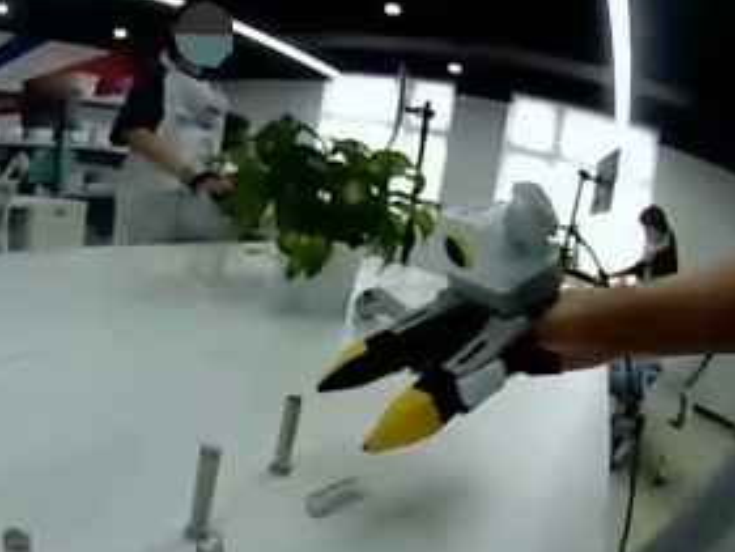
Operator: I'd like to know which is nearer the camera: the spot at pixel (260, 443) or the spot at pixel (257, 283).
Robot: The spot at pixel (260, 443)
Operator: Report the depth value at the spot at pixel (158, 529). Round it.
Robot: About 27 centimeters
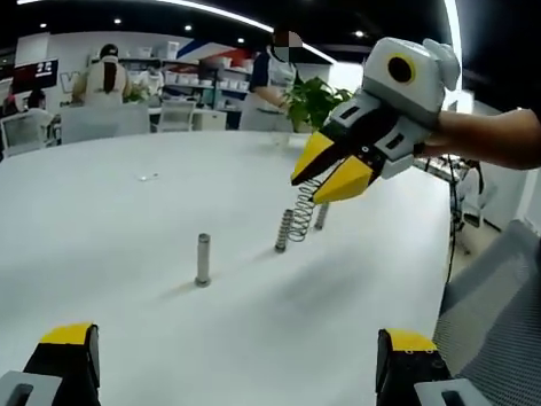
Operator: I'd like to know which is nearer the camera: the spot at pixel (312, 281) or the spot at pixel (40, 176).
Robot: The spot at pixel (312, 281)
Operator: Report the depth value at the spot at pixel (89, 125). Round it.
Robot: About 83 centimeters
